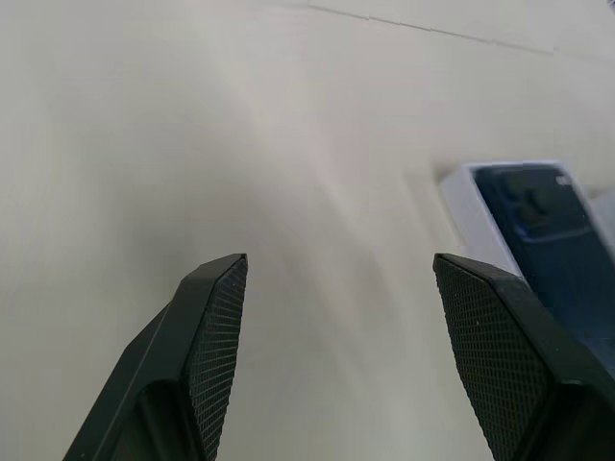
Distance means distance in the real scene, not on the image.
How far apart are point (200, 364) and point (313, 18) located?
20.3 cm

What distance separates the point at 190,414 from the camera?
61 millimetres

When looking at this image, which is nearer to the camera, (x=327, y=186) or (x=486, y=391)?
(x=486, y=391)

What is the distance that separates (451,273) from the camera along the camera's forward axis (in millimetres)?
92

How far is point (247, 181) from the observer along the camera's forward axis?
14.5 cm

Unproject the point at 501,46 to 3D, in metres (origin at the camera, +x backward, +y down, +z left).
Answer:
(-0.282, -0.141, -0.145)

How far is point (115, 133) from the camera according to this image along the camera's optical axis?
0.132 meters

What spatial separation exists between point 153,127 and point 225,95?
1.40 inches

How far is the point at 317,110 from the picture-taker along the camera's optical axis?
177 millimetres

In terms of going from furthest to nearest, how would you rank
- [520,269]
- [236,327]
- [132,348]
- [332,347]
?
[520,269] > [332,347] > [236,327] > [132,348]

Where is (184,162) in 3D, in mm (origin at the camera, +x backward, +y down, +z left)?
(-138, -26, 44)

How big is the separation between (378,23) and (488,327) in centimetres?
21.7

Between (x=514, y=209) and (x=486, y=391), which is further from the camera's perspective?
(x=514, y=209)

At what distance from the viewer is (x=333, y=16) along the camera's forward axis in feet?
0.712

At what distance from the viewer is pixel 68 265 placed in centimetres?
10.8

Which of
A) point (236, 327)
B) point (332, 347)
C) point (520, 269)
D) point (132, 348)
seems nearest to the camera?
point (132, 348)

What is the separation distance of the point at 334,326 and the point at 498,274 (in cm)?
6.5

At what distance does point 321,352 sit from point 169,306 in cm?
6.4

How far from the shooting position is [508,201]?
0.603 ft

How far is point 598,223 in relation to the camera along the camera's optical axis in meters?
0.207

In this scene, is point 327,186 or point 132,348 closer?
point 132,348

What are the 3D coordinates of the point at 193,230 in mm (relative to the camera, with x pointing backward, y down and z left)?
(-128, -1, 38)

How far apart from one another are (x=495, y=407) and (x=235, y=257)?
7.2 cm
